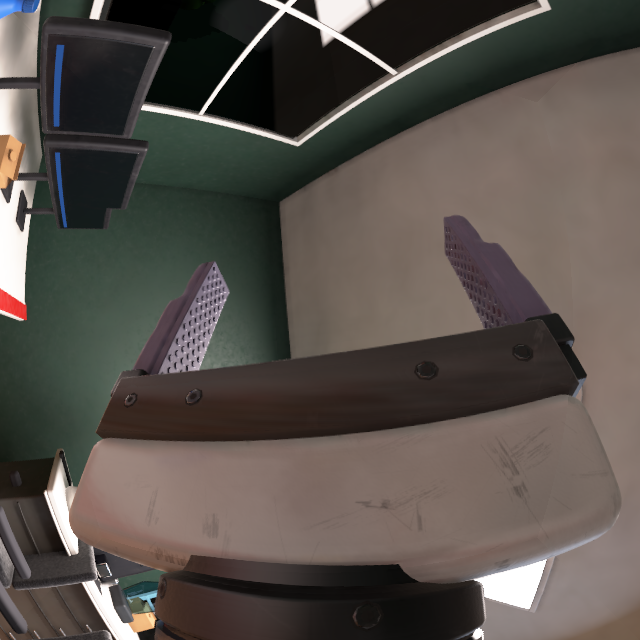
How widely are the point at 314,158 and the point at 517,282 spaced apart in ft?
8.29

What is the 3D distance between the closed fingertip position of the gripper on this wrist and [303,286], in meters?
2.74

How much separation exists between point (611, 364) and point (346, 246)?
196.6cm

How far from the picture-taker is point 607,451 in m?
1.06

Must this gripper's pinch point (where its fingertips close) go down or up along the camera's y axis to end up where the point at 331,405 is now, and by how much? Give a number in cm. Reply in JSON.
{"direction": "down", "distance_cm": 4.7}

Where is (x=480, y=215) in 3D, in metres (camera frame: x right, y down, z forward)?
(0.910, -0.592, 1.604)

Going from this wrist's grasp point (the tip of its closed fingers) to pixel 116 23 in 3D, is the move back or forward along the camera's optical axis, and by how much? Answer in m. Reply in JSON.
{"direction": "forward", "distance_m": 0.259}

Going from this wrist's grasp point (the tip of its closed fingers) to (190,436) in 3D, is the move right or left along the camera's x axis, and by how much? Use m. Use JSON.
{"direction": "left", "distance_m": 0.031}

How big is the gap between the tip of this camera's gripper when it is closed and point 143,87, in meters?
0.93

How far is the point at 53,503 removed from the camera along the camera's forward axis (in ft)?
3.12

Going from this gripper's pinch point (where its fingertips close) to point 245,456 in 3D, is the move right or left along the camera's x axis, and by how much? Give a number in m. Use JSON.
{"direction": "left", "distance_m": 0.017}

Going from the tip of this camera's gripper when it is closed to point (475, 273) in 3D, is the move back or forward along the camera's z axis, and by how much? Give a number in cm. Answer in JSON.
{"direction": "back", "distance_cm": 4.6}

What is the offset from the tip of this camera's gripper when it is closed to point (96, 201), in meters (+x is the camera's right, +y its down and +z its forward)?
(-1.097, -0.549, 1.087)

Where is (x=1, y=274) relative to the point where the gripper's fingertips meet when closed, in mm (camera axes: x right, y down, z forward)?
(-1380, -165, 744)

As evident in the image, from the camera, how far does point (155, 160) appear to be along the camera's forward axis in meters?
1.94

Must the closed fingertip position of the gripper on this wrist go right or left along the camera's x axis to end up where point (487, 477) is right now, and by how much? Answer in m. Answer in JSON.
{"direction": "right", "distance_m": 0.021}

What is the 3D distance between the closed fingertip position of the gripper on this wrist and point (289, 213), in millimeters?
3028

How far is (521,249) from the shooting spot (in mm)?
1441

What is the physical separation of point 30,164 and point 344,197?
222.7 cm

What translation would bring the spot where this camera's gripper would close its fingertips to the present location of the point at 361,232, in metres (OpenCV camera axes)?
(0.303, -0.617, 2.161)
